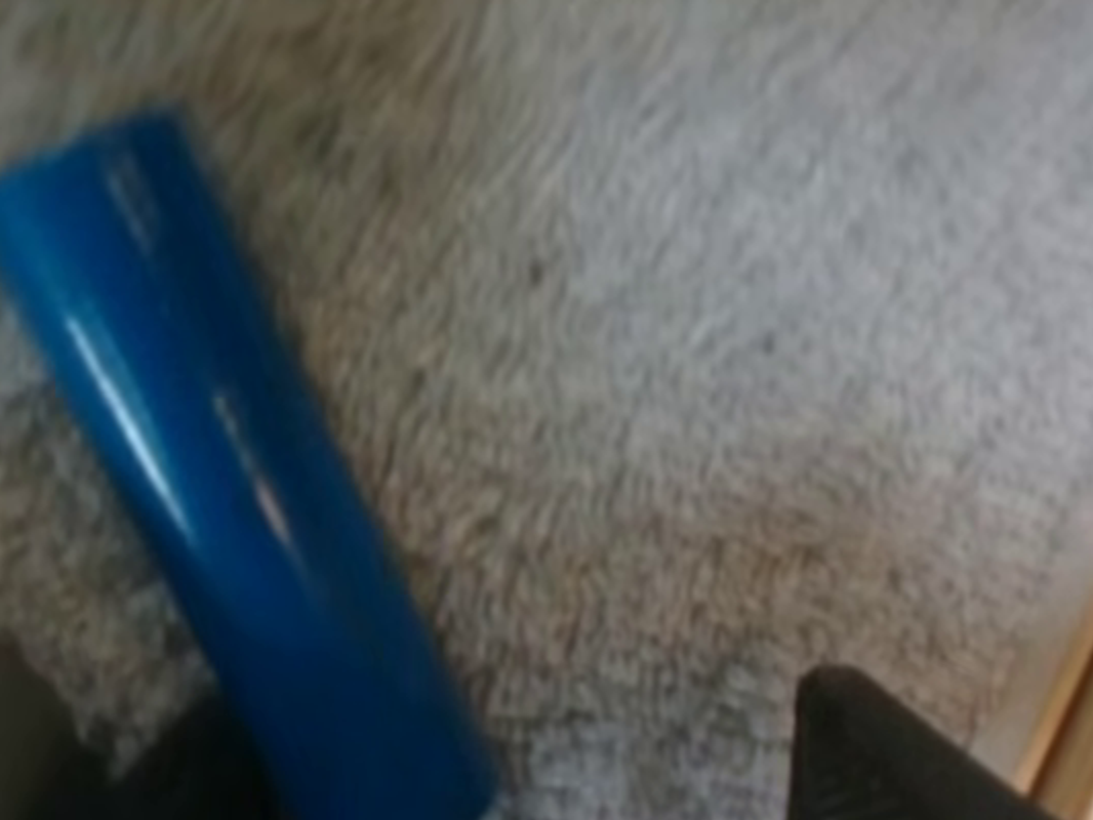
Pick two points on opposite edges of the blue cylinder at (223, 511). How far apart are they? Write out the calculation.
Real size: about 1.6 cm
Edge pixels: (150, 547), (340, 455)
Size in the image = sqrt((340 - 150)^2 + (547 - 455)^2) = 211 px
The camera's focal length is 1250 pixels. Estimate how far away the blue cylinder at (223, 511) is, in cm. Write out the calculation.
Distance = focal length * real size / size in the image = 1250 * 1.6 / 211 = 9.5 cm
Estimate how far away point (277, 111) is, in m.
0.10
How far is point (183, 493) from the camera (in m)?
0.09
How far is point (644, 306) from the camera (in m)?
0.11
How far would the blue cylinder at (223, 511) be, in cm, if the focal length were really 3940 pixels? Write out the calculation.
Distance = focal length * real size / size in the image = 3940 * 1.6 / 211 = 29.9 cm
